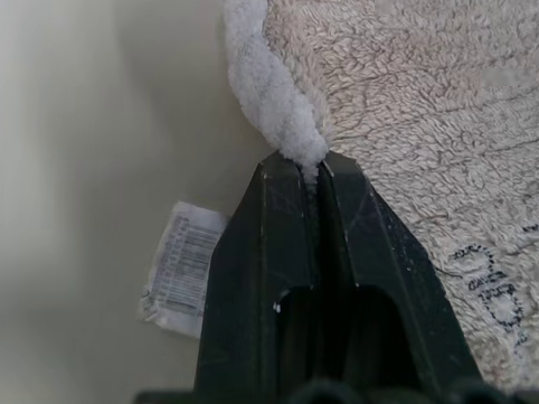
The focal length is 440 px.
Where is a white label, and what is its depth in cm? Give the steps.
Position in the image: (173, 293)
Endpoints: (167, 327), (197, 207)
Span in pixels = √((197 − 167)² + (327 − 207)²) = 124 px
Actual span ≈ 2.5 cm
Distance = focal length × actual span / span in pixels = 440 × 2.5 / 124 = 8.9 cm
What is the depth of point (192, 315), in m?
0.09
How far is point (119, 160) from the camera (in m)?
0.10
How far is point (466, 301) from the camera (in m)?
0.09
